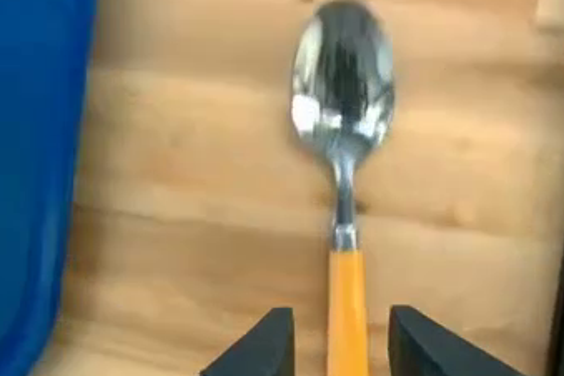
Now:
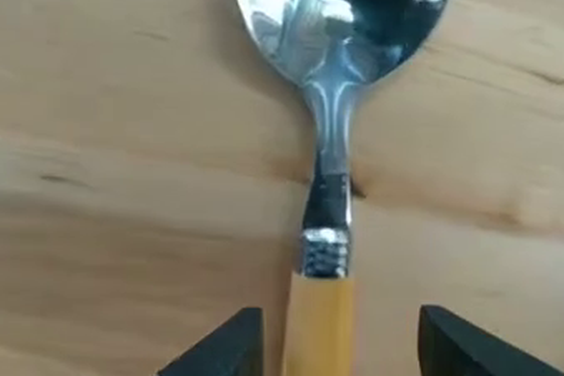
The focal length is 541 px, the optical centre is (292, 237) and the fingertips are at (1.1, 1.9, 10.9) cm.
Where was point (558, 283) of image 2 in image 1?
[485, 258]
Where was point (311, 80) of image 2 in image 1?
[332, 154]
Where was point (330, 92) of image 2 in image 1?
[340, 158]
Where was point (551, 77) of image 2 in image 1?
[463, 143]
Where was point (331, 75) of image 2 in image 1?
[341, 150]
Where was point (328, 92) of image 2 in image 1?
[339, 158]
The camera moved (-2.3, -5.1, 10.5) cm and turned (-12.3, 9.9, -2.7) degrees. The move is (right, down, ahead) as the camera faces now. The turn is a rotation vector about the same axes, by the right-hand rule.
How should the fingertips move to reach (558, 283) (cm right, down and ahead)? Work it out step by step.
Same point in image 1: (485, 258)
Lens distortion: small
Without the rotation = (485, 258) rotated by (12.3, -9.9, 2.7) degrees = (388, 149)
Disparity in x = 388 - 558 = -170 px
Pixels from centre = 388 - 292 = 96 px
Depth = (focal length × move right - pixels from centre × move ahead) / disparity = (541 × (-2.3) - 96 × 10.5) / (-170) = (-1244.3 - 1008) / (-170) = -2252.3 / (-170) = 13.2 cm
Right of the camera = (x - centre x) × depth / focal length = (558 - 292) × 13.2 / 541 = 6.5 cm
Down from the camera = (y - centre y) × depth / focal length = (283 - 237) × 13.2 / 541 = 1.1 cm
Offset = (right, down, depth) - fingertips = (6.5, 1.1, 13.2) - (1.1, 1.9, 10.9) = (5.4, -0.8, 2.3) cm
Between the fingers? no
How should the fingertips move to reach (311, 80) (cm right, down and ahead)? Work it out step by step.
Same point in image 1: (332, 154)
Lens distortion: small
Without the rotation = (332, 154) rotated by (12.3, -9.9, 2.7) degrees = (245, 28)
Disparity in x = 245 - 311 = -66 px
Pixels from centre = 245 - 292 = -47 px
Depth = (focal length × move right - pixels from centre × move ahead) / disparity = (541 × (-2.3) - (-47) × 10.5) / (-66) = (-1244.3 - (-493.5)) / (-66) = -750.8 / (-66) = 11.4 cm
Right of the camera = (x - centre x) × depth / focal length = (311 - 292) × 11.4 / 541 = 0.4 cm
Down from the camera = (y - centre y) × depth / focal length = (80 - 237) × 11.4 / 541 = -3.3 cm
Offset = (right, down, depth) - fingertips = (0.4, -3.3, 11.4) - (1.1, 1.9, 10.9) = (-0.7, -5.2, 0.5) cm
Between the fingers? no
